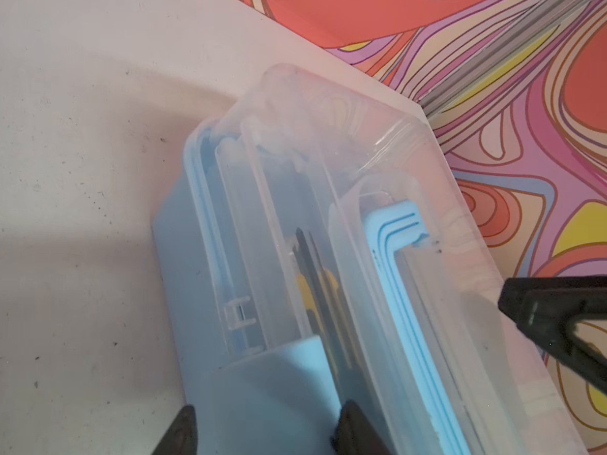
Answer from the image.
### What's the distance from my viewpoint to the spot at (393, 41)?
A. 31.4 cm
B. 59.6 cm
B

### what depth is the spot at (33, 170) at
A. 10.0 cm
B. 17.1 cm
B

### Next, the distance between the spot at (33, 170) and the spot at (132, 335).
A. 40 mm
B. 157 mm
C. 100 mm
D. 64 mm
C

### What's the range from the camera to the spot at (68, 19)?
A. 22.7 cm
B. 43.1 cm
A

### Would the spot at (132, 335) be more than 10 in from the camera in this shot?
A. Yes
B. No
B

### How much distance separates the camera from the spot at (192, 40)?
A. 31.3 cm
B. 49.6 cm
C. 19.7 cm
A

